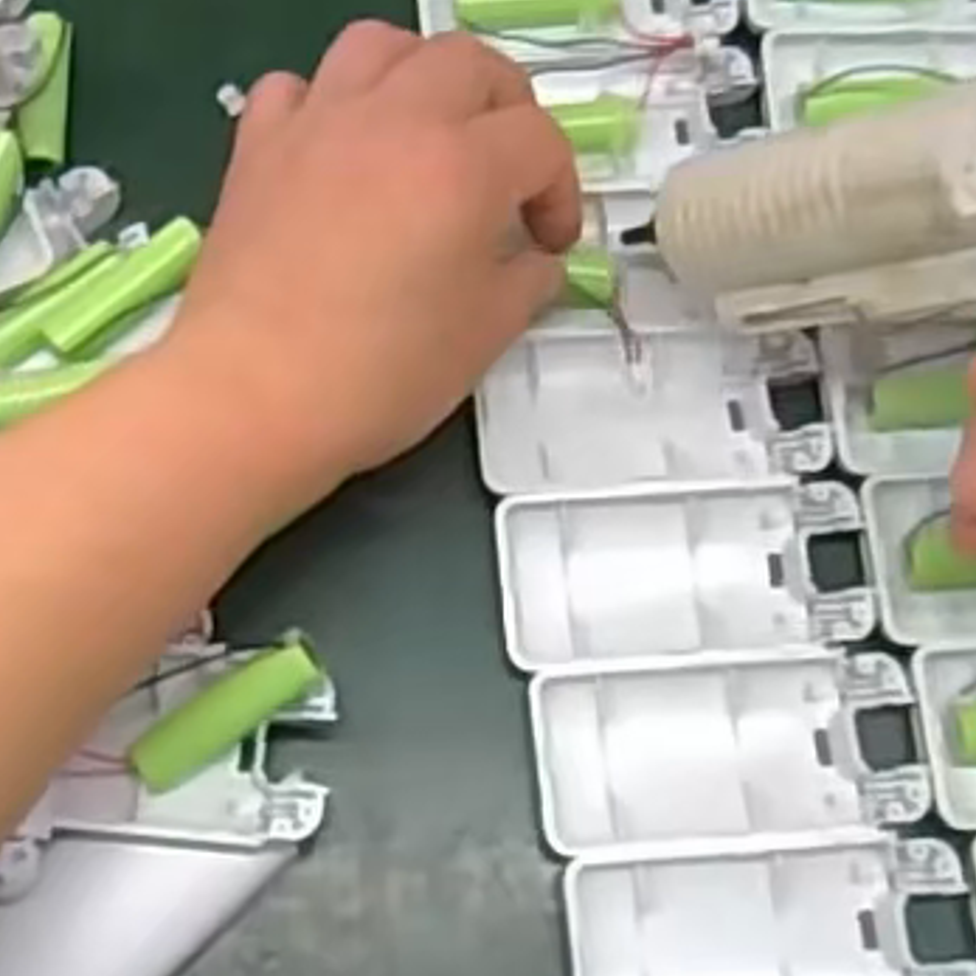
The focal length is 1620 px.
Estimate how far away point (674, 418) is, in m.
0.432
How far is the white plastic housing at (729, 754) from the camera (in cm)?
40.4
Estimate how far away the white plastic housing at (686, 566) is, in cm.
42.3
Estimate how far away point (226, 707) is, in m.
0.384
